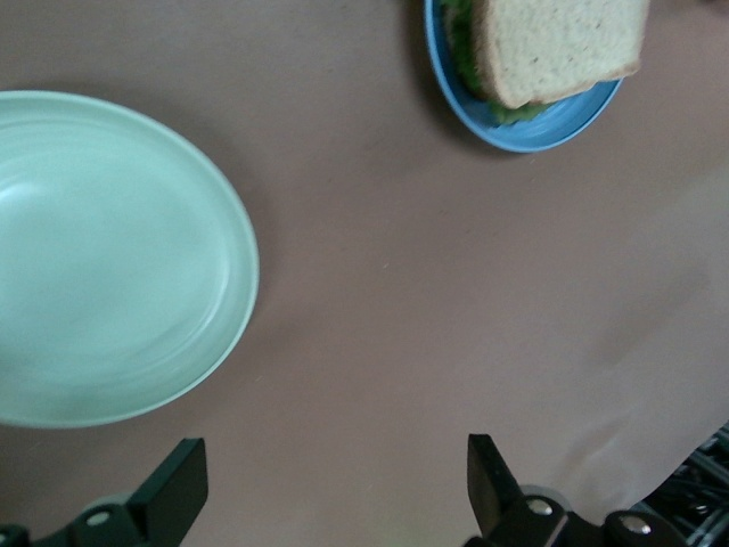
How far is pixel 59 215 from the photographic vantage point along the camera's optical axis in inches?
9.83

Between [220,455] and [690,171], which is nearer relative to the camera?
[220,455]

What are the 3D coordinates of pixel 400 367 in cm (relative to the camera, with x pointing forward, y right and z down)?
(40.0, 2.9, 8.1)

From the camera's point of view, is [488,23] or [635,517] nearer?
[635,517]

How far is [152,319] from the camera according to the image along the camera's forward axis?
29.0 cm

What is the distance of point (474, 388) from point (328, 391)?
0.159m

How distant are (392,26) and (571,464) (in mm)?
553

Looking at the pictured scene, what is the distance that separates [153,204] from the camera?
266 millimetres

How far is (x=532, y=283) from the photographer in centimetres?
43.1

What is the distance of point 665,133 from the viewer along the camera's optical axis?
0.435m

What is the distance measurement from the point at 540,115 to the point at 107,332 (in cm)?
35.6

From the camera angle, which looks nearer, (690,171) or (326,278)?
(326,278)

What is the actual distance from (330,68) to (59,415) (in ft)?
0.926

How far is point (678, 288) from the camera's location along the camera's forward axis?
535mm

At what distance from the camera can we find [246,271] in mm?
294

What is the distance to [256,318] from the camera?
1.077ft

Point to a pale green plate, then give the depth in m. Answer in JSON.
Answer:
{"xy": [104, 256], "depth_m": 0.267}

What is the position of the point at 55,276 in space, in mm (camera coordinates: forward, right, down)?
(259, -186, -1)
